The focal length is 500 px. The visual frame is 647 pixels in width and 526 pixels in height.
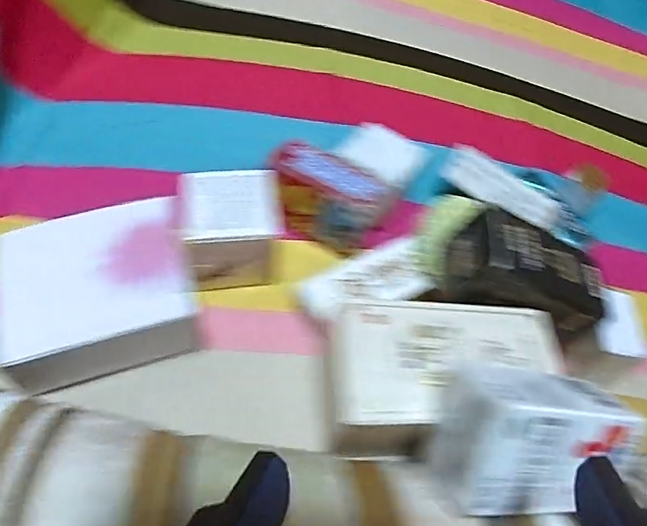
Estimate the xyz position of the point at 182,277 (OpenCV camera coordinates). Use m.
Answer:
(-0.058, 0.004, 0.198)

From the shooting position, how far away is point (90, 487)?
0.12m

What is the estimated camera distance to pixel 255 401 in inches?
8.18

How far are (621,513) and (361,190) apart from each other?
188mm

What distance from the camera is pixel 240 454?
0.491 ft

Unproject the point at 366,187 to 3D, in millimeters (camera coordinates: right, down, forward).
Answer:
(20, -36, 239)

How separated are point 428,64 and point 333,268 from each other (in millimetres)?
269

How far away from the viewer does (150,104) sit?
12.10 inches

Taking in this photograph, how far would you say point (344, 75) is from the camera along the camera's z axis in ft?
1.22

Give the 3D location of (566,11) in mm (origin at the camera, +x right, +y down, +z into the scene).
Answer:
(280, -329, 513)

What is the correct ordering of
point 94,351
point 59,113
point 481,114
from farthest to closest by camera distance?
point 481,114 → point 59,113 → point 94,351

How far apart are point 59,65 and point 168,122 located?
10.7 cm

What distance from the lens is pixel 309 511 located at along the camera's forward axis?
0.423 feet

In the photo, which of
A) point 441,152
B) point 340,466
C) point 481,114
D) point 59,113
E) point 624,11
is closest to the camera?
point 340,466

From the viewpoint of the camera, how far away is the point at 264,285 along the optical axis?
0.24m

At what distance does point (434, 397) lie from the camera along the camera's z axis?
0.551 feet

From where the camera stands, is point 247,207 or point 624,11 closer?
point 247,207

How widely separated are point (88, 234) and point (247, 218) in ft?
0.23

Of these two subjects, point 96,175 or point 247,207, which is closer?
point 247,207

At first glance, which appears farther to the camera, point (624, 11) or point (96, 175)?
point (624, 11)

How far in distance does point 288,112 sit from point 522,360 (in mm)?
226

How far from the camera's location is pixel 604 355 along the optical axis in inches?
8.56

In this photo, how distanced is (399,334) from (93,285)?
0.407 feet
